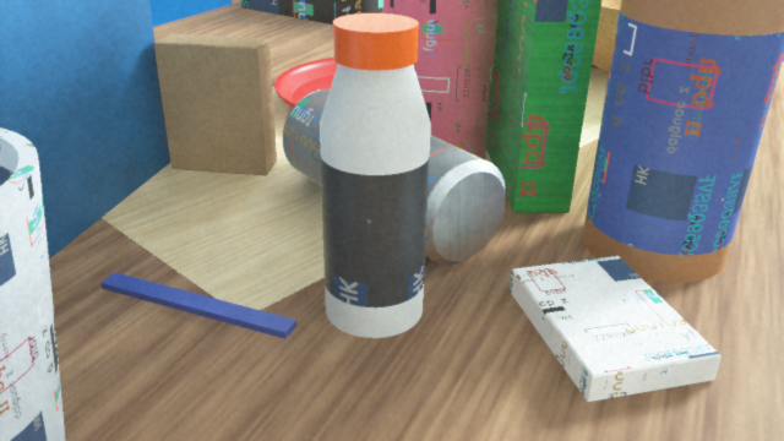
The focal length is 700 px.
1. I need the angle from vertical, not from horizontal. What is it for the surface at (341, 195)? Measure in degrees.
0 degrees.
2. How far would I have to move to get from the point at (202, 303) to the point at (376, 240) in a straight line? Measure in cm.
9 centimeters.
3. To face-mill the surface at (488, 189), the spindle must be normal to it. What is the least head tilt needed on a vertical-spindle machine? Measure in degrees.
90 degrees.
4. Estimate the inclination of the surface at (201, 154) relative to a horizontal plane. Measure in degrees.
90 degrees.
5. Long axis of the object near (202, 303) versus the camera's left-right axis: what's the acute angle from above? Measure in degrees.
22 degrees.
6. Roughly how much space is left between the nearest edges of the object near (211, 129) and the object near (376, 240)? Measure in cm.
13 centimeters.
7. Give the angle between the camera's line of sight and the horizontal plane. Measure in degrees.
28 degrees.
